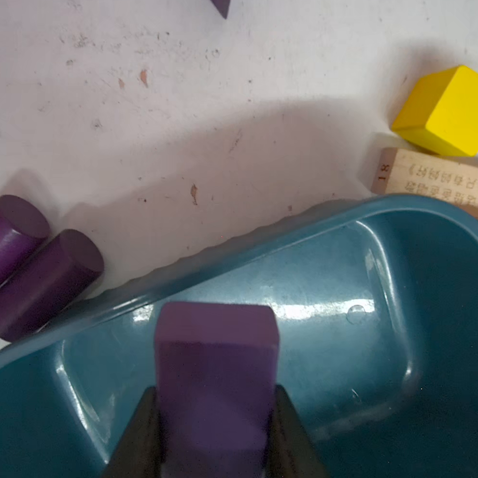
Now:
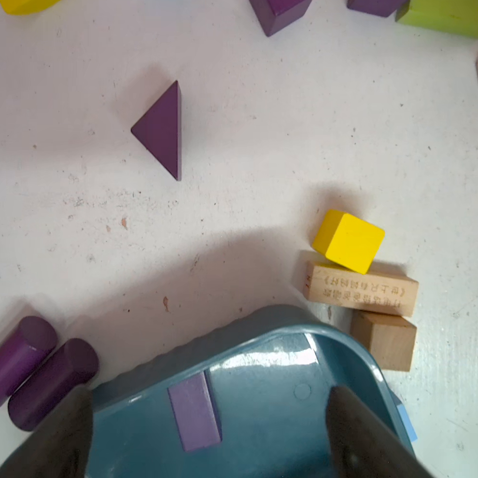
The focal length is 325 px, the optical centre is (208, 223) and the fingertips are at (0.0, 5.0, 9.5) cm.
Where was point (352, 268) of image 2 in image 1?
[454, 149]
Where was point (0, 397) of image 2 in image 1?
out of view
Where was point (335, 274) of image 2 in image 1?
[424, 161]
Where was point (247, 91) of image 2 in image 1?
out of view
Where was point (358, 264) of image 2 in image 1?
[468, 140]
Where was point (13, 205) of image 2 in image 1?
out of view
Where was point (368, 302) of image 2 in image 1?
[459, 202]
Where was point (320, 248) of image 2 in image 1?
[412, 123]
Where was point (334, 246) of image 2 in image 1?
[439, 114]
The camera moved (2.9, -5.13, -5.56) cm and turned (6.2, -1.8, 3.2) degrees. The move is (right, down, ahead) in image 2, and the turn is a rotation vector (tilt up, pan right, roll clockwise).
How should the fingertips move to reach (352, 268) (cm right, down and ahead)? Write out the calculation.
Same point in image 1: (454, 149)
Lens distortion: small
With the camera's turn undone = (454, 149) rotated by (-6.2, 1.8, -3.2) degrees = (461, 170)
Parallax in x = 461 - 352 = 109 px
Pixels from centre = 461 - 208 = 253 px
Depth = (focal length * move right - pixels from centre * move ahead) / parallax = (325 * 2.9 - 253 * (-5.56)) / 109 = (942.5 - (-1406.68)) / 109 = 2349.18 / 109 = 21.6 cm
Right of the camera ~ 9.6 cm
Down from the camera ~ 2.8 cm
Offset = (right, down, depth) - fingertips = (9.6, 2.8, 21.6) - (0.0, 5.0, 9.5) = (9.6, -2.2, 12.1) cm
Between the fingers? no
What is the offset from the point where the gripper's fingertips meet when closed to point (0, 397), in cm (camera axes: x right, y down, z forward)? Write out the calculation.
Same point in image 1: out of view, so can't triangulate
Depth ~ 22.1 cm
Right of the camera ~ -14.3 cm
Down from the camera ~ 11.2 cm
Offset = (right, down, depth) - fingertips = (-14.3, 11.2, 22.1) - (0.0, 5.0, 9.5) = (-14.3, 6.2, 12.6) cm
Between the fingers? no
